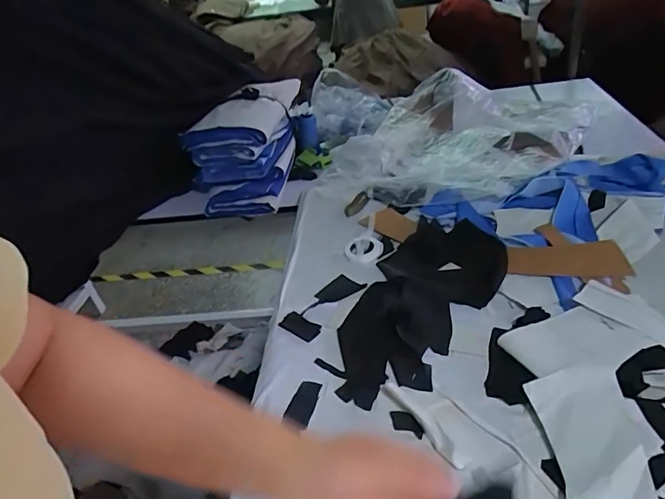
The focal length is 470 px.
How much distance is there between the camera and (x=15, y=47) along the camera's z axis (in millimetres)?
855

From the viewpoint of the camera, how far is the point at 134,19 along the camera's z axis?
3.478 feet

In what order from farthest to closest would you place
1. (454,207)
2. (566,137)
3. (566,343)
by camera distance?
1. (566,137)
2. (454,207)
3. (566,343)

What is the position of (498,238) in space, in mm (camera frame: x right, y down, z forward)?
(259, -17, 708)

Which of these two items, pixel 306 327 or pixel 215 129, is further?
pixel 215 129

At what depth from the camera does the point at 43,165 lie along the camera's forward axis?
92.7 cm

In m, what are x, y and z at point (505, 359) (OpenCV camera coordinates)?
(0.195, 0.124, 0.511)

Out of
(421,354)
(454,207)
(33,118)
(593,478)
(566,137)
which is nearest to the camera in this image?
(593,478)

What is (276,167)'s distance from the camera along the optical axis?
108.4cm

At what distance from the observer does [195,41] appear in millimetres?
1219

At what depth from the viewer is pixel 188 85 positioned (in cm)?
108.6

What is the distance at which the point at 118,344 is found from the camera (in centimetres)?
33.9

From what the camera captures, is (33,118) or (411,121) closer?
(33,118)

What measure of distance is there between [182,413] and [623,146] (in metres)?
1.179

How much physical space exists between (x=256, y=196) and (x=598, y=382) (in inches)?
30.84

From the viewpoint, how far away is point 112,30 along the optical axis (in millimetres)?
970

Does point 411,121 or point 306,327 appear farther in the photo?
point 411,121

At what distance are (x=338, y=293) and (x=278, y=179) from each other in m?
0.471

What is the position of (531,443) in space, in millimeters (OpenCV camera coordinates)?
(200, 194, 453)

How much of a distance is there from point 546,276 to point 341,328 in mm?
294

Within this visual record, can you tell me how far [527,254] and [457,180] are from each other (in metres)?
0.203

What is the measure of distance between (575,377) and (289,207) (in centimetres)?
69.9

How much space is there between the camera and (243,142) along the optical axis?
1036 mm
